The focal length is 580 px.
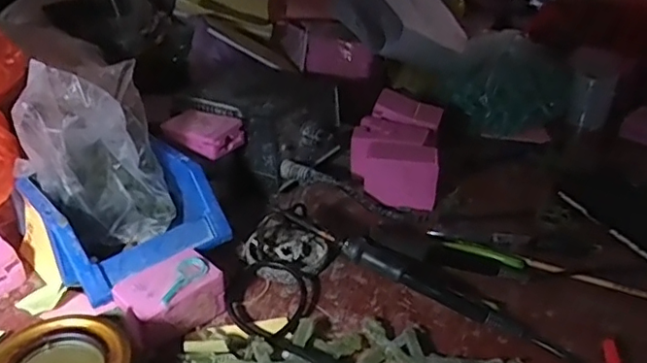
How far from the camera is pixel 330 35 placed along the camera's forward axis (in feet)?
2.378

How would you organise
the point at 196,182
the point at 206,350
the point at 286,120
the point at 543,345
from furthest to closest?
the point at 286,120
the point at 196,182
the point at 543,345
the point at 206,350

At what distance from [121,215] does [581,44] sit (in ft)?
2.167

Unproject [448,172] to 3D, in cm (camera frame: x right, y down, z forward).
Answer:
(13.0, -1.0, 60.0)

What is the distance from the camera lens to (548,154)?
0.637 metres

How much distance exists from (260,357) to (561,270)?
0.867 ft

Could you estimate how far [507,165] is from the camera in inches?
24.58

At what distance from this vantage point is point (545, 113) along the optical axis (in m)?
0.705

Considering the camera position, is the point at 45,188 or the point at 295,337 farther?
the point at 45,188

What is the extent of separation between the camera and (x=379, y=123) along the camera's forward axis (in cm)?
59.7

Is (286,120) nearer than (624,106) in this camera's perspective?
Yes

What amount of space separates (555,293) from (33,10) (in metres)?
0.672

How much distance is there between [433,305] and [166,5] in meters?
0.607

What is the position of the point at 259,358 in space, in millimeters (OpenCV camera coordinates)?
(-41, 114, 371)

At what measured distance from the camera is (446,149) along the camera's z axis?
64.4cm

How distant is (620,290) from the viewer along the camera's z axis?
0.464 metres

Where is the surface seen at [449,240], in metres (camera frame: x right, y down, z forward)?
(0.111, 0.052, 0.507)

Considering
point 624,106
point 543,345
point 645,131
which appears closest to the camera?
point 543,345

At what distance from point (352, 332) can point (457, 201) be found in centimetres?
20.5

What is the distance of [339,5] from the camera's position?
72.1 centimetres

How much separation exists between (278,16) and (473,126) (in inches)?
12.34

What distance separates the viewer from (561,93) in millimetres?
714

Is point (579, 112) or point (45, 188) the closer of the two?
point (45, 188)
